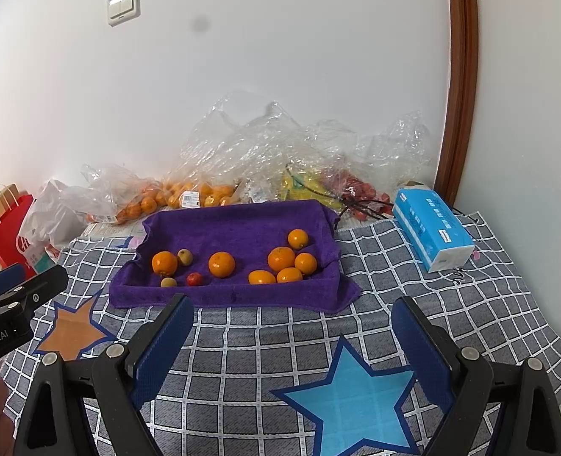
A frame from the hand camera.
How far does the camera sit from the lone orange @ (222,265)?
[A] 1062mm
[B] 641mm
[C] 387mm
=> [C]
What distance is the small red fruit @ (194,278) from the camera at?
[A] 218mm
[B] 373mm
=> [B]
Which would the camera see as farther away: the purple towel @ (241,221) or the blue tissue pack @ (434,234)?
[A] the blue tissue pack
[B] the purple towel
=> [B]
The point at (215,368) or the point at (192,264): which one is farther away from the camera?
[A] the point at (215,368)
[B] the point at (192,264)
=> [B]
What's the z-distance of the point at (488,59) from the camera?
[A] 353mm
[B] 689mm
=> [A]
How far is the point at (436,399) from me, looking through this camera?
[A] 35mm
[B] 60mm
[C] 20mm
[D] 102mm
=> [B]
Work out how far the point at (494,104) is from the camera's viewpoint.
[A] 764mm
[B] 194mm
[C] 384mm
=> [C]
How much distance separates the camera from the point at (248,298)?
[A] 346mm
[B] 173mm
=> [A]
